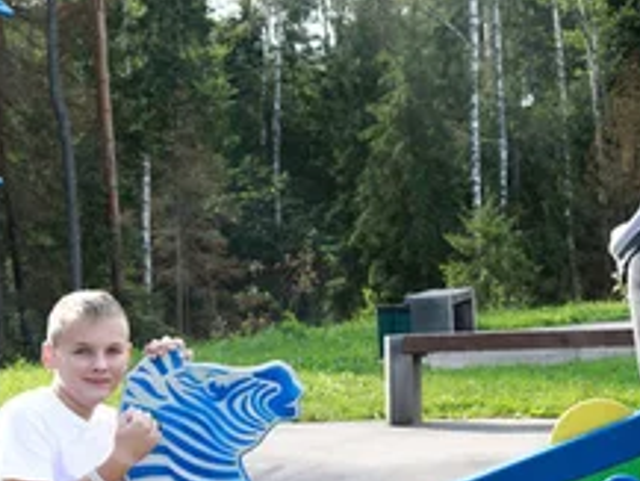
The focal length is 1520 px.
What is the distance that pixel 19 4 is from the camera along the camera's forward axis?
28.1m

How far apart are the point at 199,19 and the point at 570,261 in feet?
31.7

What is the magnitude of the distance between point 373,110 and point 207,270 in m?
5.15

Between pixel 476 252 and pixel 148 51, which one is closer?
pixel 476 252

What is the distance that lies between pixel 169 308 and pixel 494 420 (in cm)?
2686

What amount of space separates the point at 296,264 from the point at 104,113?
15.5 meters

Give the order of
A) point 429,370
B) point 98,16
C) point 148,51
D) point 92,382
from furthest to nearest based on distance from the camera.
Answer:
point 148,51 → point 98,16 → point 429,370 → point 92,382

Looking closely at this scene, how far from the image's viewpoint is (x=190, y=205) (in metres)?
33.8

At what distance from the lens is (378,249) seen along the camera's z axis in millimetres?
34886

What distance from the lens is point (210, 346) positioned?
16994 mm

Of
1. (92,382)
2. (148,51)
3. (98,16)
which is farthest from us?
(148,51)

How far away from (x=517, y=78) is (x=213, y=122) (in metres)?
6.92

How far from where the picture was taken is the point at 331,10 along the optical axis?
38472 millimetres

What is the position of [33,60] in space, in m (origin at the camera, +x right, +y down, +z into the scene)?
(-5.27, -3.32, 28.82)

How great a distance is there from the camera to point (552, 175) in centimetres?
3323

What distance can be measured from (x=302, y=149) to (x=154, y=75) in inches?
311

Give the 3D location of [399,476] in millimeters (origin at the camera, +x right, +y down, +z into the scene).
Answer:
(346, 1027, 6598)

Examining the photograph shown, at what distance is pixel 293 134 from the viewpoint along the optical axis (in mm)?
40342

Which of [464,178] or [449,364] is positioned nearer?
[449,364]

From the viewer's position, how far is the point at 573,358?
11564 mm

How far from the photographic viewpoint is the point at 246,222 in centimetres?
3776

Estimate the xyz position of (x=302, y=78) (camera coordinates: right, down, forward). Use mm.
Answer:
(-436, -4154, 39360)

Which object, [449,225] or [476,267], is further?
[449,225]
